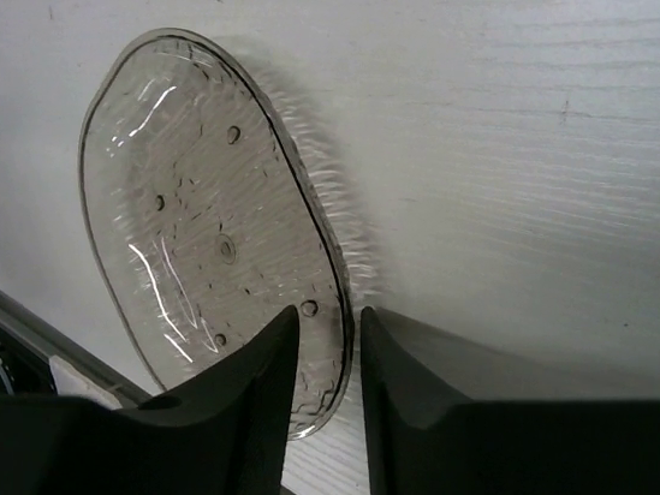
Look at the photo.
Q1. How far from the camera would you say pixel <15, 226> is, in millimetres? Roughly is fine.
A1. 352 mm

Q2. Which is nearest the camera out of pixel <137, 234> and pixel <349, 145>?
A2. Pixel <349, 145>

Q3. What depth does the camera see pixel <3, 59> at, in millimetres? Roughly is fine.
A3. 282 mm

